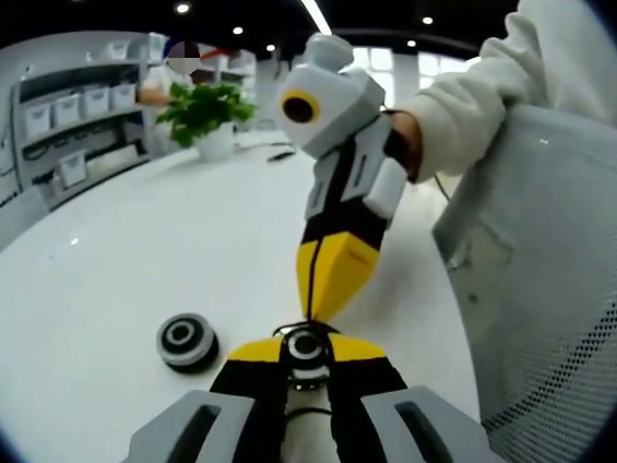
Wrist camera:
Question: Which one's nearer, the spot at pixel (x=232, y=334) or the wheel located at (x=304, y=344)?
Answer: The wheel located at (x=304, y=344).

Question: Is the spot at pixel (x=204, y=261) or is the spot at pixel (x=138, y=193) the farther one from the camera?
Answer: The spot at pixel (x=138, y=193).

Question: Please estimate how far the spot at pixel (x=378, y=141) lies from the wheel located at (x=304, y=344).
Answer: ~12.9 cm.

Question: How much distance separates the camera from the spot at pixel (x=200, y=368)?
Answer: ~11.7 cm.

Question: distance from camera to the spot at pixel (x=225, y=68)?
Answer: ~277.1 cm.

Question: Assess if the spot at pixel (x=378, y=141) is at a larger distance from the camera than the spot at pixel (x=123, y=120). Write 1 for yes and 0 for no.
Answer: 0

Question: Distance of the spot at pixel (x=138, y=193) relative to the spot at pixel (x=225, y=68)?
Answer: ~344.4 cm.

